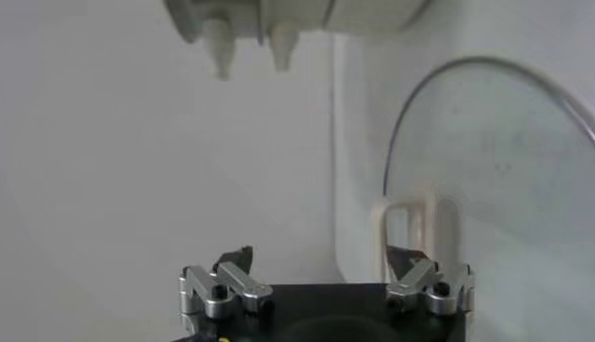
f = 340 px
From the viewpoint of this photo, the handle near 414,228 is 10.0 inches away.
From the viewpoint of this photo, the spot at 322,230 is 27.9 inches away.
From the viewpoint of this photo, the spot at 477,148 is 9.2 inches away.
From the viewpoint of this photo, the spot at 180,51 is 24.1 inches away.
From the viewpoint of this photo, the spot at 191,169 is 25.8 inches away.
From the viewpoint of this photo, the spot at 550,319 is 7.1 inches away.
